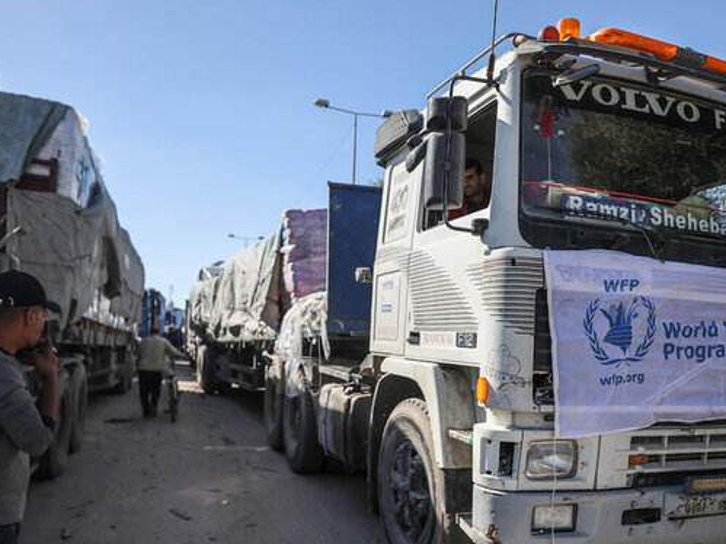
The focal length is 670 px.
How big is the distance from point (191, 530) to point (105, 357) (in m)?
7.31

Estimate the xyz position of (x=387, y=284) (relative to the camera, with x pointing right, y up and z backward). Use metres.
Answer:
(0.20, -0.10, -5.21)

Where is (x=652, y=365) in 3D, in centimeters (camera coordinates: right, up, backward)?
(152, -49, -341)

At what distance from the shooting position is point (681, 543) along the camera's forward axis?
3.29 metres

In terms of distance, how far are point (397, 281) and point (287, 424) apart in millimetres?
3747

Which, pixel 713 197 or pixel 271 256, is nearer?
pixel 713 197

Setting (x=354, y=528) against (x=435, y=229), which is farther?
(x=354, y=528)

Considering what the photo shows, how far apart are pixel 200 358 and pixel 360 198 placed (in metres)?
12.2

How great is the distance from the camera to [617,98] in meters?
3.79

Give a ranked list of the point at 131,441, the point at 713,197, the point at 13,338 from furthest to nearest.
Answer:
the point at 131,441 > the point at 713,197 > the point at 13,338

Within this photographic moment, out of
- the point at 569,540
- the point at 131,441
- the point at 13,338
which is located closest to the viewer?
the point at 13,338

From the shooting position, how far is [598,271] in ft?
11.2

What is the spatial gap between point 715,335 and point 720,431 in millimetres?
519

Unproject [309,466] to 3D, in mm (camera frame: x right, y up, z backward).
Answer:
(-578, -2123, -7210)

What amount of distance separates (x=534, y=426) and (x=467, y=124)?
1.92 meters

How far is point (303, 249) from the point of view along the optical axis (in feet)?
30.9

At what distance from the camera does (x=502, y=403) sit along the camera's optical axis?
10.7 ft

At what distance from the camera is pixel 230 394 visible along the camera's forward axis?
16.5 meters

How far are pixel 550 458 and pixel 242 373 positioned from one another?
378 inches

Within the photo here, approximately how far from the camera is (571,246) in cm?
350

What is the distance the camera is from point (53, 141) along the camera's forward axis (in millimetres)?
6773

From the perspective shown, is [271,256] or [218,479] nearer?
[218,479]

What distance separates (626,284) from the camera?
11.2 ft
